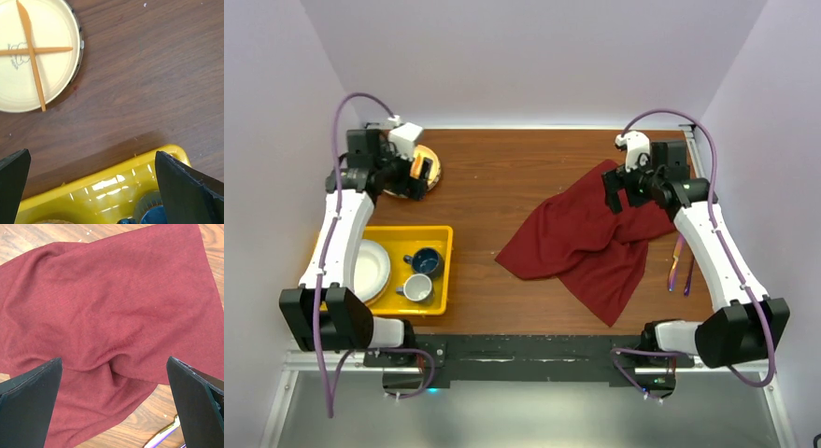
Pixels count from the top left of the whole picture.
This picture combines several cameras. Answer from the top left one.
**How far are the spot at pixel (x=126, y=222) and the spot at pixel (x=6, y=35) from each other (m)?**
0.35 m

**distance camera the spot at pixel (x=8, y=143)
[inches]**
14 in

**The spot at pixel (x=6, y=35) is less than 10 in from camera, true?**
no

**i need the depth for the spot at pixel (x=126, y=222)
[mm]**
313 mm

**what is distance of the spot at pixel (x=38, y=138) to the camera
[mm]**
361 mm

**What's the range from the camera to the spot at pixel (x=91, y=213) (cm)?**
35 cm

